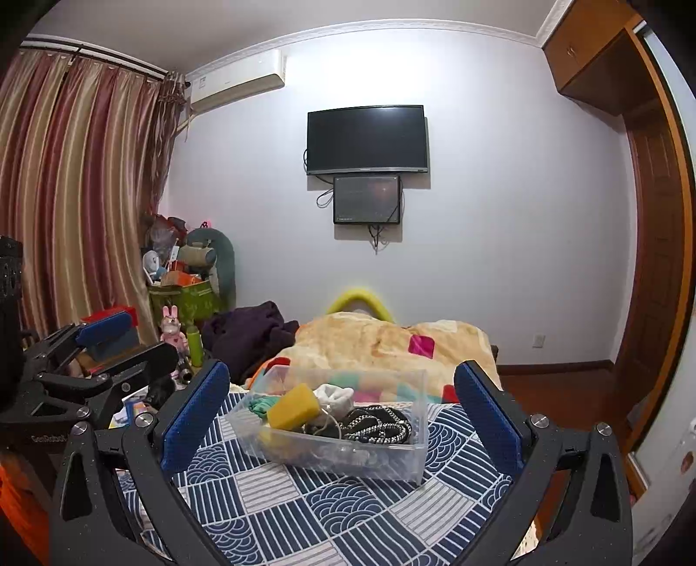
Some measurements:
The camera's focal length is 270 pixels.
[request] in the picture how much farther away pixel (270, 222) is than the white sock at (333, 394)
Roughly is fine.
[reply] 4 feet
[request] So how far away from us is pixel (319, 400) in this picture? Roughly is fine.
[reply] 1 foot
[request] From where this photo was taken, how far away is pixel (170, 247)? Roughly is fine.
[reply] 6 feet
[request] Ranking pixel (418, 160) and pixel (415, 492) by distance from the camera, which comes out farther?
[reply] Pixel (418, 160)
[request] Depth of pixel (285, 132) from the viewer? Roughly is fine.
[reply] 5 feet
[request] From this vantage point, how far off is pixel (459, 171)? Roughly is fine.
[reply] 5 feet
